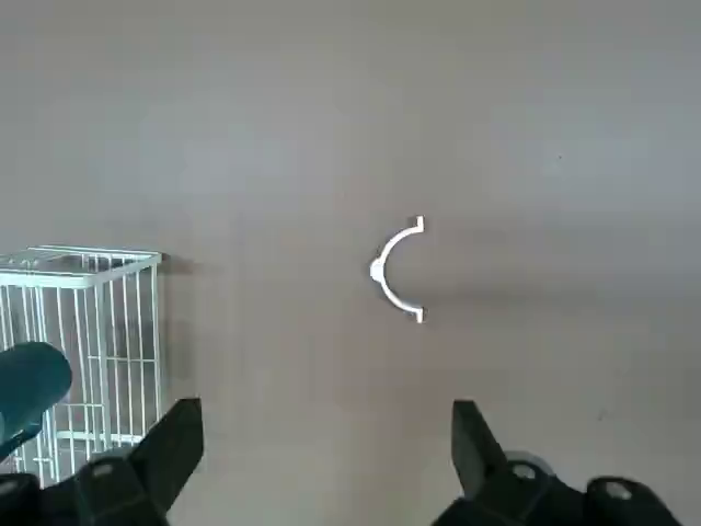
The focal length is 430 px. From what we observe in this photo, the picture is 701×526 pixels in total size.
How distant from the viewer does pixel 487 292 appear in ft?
2.025

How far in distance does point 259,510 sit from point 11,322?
48.3 centimetres

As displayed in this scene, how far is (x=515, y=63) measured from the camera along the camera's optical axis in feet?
1.859

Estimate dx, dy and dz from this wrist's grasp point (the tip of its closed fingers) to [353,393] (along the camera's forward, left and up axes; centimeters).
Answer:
(49.2, -1.0, -14.0)

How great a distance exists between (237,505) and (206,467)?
0.082 metres

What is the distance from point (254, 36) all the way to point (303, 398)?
0.522m

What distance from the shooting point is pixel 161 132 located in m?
0.595

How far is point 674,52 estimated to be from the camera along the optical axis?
55.8 centimetres

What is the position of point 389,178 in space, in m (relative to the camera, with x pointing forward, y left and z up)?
(0.596, -0.052, 0.127)

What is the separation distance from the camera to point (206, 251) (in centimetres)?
62.0

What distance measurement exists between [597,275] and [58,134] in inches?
31.37

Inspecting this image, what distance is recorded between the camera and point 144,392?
65.5 centimetres

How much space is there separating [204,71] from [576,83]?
50.7 cm

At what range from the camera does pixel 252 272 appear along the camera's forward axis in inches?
24.52

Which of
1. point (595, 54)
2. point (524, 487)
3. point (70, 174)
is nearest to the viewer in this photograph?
point (524, 487)

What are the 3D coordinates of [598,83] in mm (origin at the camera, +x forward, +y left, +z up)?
(567, -332, 250)

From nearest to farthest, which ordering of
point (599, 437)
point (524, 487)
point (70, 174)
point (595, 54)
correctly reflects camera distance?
point (524, 487)
point (595, 54)
point (70, 174)
point (599, 437)

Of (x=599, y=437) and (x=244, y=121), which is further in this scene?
(x=599, y=437)

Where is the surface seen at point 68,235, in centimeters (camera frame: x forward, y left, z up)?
(62.2, 41.9, 5.0)

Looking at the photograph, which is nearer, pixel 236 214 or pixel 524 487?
pixel 524 487

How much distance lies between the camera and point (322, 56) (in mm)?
572

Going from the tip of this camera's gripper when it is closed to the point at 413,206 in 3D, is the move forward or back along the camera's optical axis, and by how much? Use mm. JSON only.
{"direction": "forward", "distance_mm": 445}

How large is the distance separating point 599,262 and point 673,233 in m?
0.107

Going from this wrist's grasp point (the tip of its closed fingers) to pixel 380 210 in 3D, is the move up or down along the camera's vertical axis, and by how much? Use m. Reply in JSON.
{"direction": "up", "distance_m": 0.133}

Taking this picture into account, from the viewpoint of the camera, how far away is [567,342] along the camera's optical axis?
625 millimetres

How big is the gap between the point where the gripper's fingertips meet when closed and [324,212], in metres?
0.470

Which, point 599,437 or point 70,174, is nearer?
point 70,174
